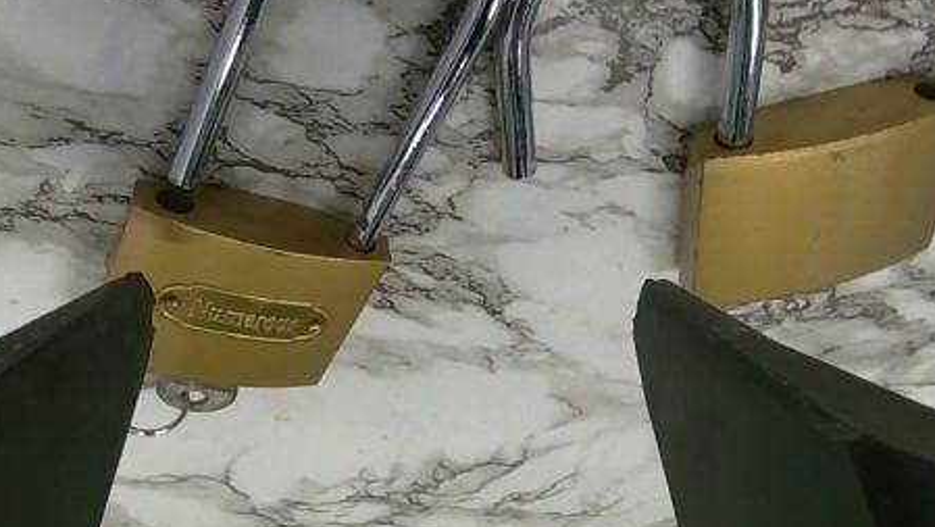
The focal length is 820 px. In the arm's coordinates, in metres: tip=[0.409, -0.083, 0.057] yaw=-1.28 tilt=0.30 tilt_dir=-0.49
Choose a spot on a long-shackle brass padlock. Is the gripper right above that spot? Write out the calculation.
Long-shackle brass padlock: at (811, 203)
Going straight down, the gripper lands at: (362, 191)
Offset right in the picture ~ 0.102 m
Offset up in the picture ~ -0.011 m
Picture right, in the arm's axes = (cos(yaw), sin(yaw)) = (cos(-1.28), sin(-1.28)) = (0.287, -0.958)
Picture up, in the arm's axes = (-sin(yaw), cos(yaw)) = (0.958, 0.287)
Move = offset right * picture right + offset up * picture up = 0.102 * (0.287, -0.958) + (-0.011) * (0.958, 0.287) = (0.019, -0.101) m
Goal = tip + move = (0.409, -0.083) + (0.019, -0.101) = (0.428, -0.184) m
Distance to move = sqrt(0.019**2 + (-0.101)**2) = 0.103 m
Lined up (within 0.02 m)? 0.103 >= 0.02, so no
